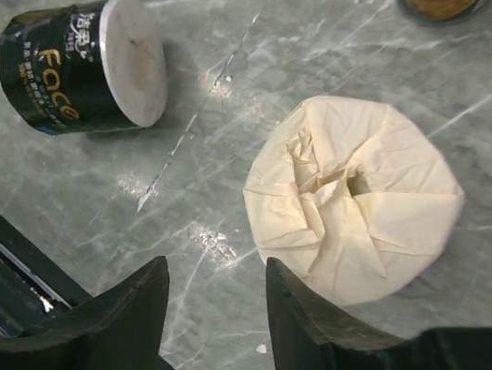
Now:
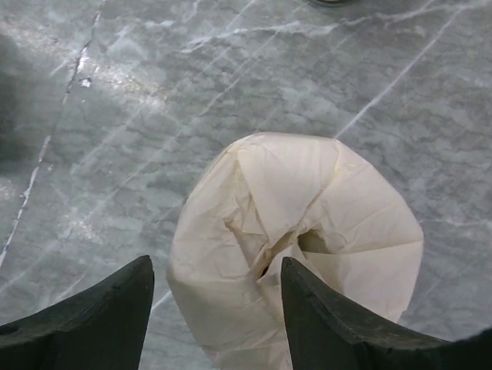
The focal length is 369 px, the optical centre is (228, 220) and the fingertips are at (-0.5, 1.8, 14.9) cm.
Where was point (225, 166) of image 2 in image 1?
[298, 114]
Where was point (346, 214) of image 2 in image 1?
[387, 160]
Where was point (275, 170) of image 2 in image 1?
[333, 119]
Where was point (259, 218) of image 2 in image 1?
[314, 152]
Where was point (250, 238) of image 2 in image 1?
[305, 166]
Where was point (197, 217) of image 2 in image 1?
[271, 147]
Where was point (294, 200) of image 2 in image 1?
[343, 143]
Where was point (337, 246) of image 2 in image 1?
[376, 185]
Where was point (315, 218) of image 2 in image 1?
[360, 160]
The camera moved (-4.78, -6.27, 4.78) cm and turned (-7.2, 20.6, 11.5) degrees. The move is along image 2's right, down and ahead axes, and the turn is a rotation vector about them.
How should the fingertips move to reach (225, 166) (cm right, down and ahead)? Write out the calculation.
Same point in image 1: (298, 114)
Lens distortion: small
Corrected for the turn = (298, 114) rotated by (7.2, -20.6, -11.5) degrees = (136, 62)
Disparity in y = 62 - 166 = -104 px
Pixels from centre = 62 - 220 = -158 px
Depth = (focal length × move down - pixels from centre × move ahead) / disparity = (369 × (-6.27) - (-158) × 4.78) / (-104) = (-2313.63 - (-755.24)) / (-104) = -1558.39 / (-104) = 15.0 cm
Right of the camera = (x - centre x) × depth / focal length = (225 - 228) × 15.0 / 369 = -0.1 cm
Down from the camera = (y - centre y) × depth / focal length = (166 - 220) × 15.0 / 369 = -2.2 cm
Offset = (right, down, depth) - fingertips = (-0.1, -2.2, 15.0) - (-0.5, 1.8, 14.9) = (0.4, -4.0, 0.1) cm
If I closed now, would that point be between the fingertips? no
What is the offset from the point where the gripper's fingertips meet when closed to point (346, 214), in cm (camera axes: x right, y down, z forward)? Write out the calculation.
Same point in image 1: (387, 160)
Lens distortion: small
Corrected for the turn = (387, 160) rotated by (7.2, -20.6, -11.5) degrees = (230, 101)
Disparity in x = 230 - 346 = -116 px
Pixels from centre = 230 - 228 = 2 px
Depth = (focal length × move right - pixels from centre × move ahead) / disparity = (369 × (-4.78) - 2 × 4.78) / (-116) = (-1763.82 - 9.56) / (-116) = -1773.38 / (-116) = 15.3 cm
Right of the camera = (x - centre x) × depth / focal length = (346 - 228) × 15.3 / 369 = 4.9 cm
Down from the camera = (y - centre y) × depth / focal length = (214 - 220) × 15.3 / 369 = -0.2 cm
Offset = (right, down, depth) - fingertips = (4.9, -0.2, 15.3) - (-0.5, 1.8, 14.9) = (5.4, -2.0, 0.4) cm
If I closed now, would that point be between the fingertips? no
